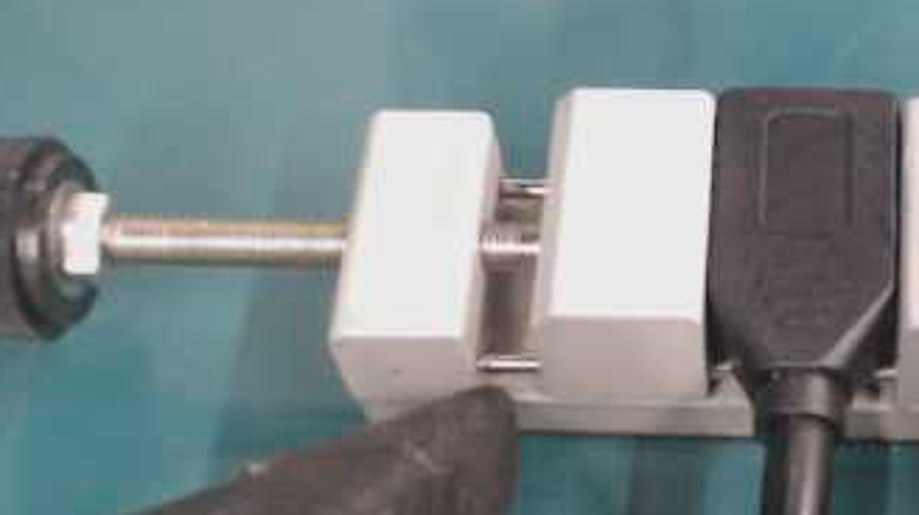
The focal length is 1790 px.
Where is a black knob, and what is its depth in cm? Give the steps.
Pixel: (1, 284)
Edges: (15, 138), (15, 337)
Size in the image = 337 - 138 = 199 px
Actual size ≈ 1.6 cm
Depth = focal length * actual size / size in the image = 1790 * 1.6 / 199 = 14.4 cm
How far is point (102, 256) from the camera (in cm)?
14.6
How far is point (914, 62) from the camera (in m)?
0.17
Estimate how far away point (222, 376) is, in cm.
16.0
